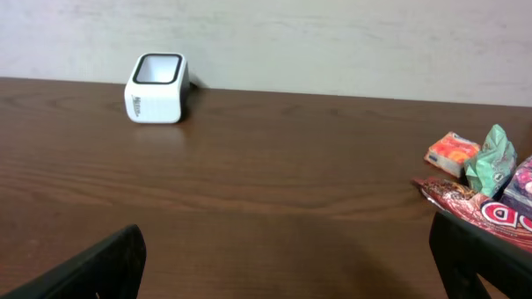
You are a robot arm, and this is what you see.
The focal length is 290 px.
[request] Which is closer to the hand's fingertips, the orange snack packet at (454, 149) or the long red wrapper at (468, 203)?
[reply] long red wrapper
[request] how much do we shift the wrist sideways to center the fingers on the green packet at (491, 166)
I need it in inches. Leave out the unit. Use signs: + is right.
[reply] 10.0
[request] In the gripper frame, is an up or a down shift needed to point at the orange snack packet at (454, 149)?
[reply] down
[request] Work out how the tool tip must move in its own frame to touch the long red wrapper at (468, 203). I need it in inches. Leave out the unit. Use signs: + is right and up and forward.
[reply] [8.4, -5.1, 7.6]
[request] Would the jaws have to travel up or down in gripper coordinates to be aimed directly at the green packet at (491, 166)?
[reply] down
